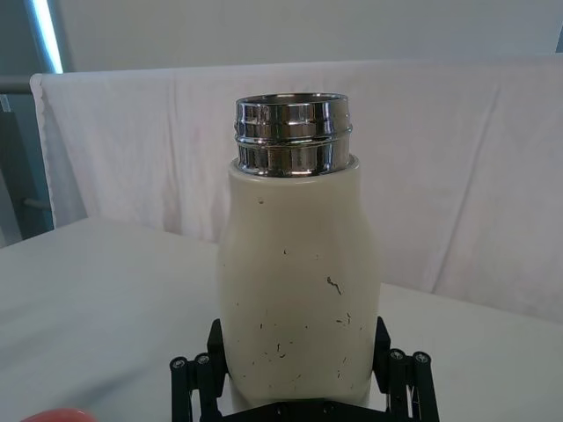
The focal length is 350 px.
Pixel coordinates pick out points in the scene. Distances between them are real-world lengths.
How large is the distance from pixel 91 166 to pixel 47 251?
28.6cm

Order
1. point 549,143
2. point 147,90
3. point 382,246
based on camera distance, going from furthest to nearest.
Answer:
point 147,90, point 382,246, point 549,143

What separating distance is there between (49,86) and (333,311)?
943 millimetres

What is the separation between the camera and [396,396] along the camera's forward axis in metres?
0.140

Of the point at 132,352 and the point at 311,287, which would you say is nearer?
the point at 311,287

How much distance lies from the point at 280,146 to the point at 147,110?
2.232 feet

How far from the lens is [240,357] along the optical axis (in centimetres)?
14.1

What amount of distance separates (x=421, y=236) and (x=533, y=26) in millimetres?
396

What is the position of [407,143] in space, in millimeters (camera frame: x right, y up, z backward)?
(172, 102, -484)

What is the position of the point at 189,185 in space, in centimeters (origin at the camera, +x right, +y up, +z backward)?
(-19.5, 6.3, -70.9)

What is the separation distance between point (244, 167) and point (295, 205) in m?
0.023

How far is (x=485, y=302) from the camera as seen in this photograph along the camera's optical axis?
0.498 meters

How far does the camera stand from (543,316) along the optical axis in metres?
0.471

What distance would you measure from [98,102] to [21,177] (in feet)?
1.724

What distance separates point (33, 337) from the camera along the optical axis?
15.76 inches

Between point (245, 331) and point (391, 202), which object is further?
point (391, 202)

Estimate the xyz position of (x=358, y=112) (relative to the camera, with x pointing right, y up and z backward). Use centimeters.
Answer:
(10.8, 15.2, -50.7)

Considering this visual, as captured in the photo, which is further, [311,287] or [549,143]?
[549,143]

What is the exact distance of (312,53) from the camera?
72.7 centimetres

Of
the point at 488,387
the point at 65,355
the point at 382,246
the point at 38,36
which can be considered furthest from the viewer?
the point at 38,36

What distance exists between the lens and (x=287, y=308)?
125mm

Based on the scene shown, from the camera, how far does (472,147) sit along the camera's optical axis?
1.470ft

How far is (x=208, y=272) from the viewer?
0.542 meters
